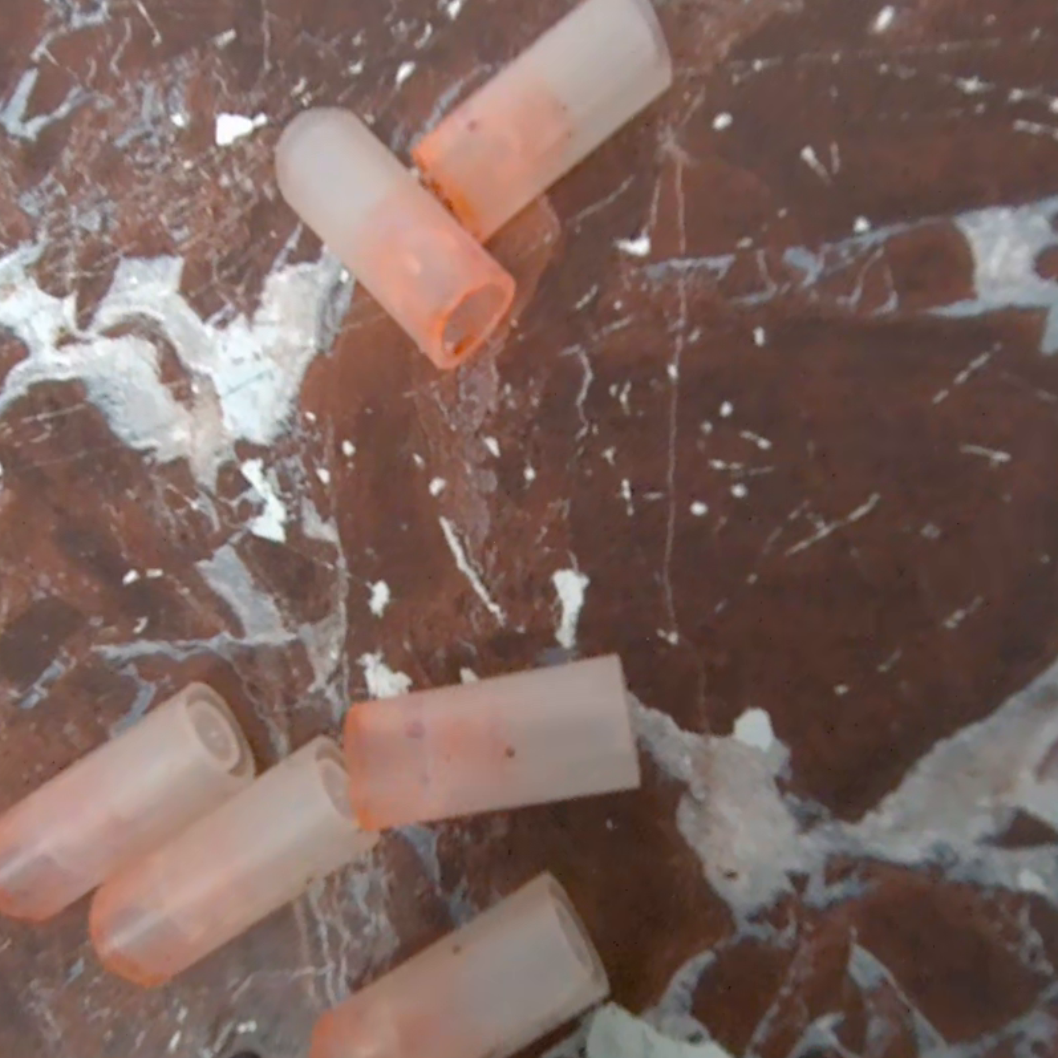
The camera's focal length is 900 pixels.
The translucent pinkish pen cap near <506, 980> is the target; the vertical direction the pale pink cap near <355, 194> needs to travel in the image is down.
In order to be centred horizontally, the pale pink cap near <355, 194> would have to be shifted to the right.
